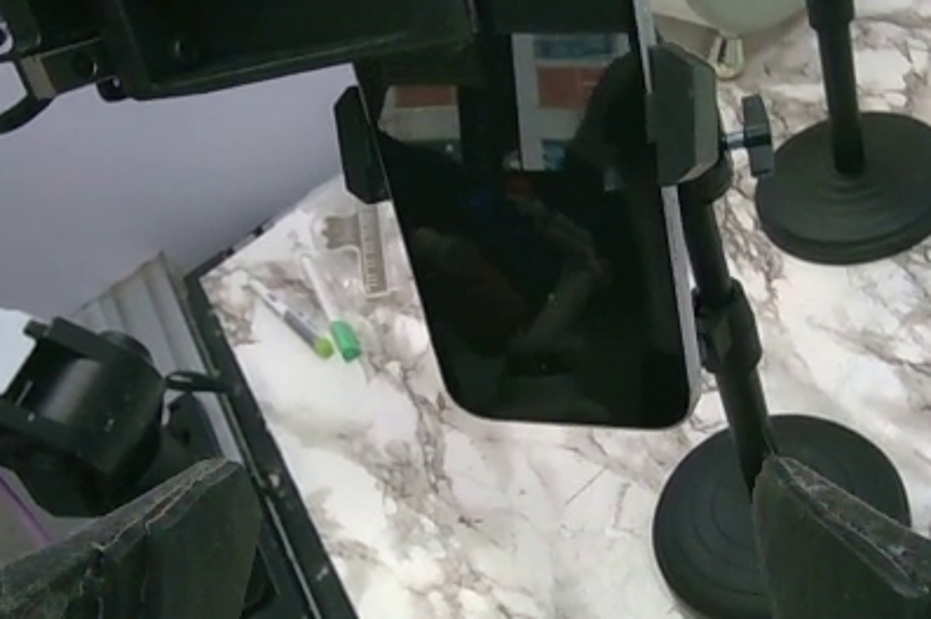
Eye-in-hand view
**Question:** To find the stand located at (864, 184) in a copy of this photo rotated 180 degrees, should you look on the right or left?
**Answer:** left

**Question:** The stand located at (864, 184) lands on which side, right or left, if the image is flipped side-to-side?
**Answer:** left

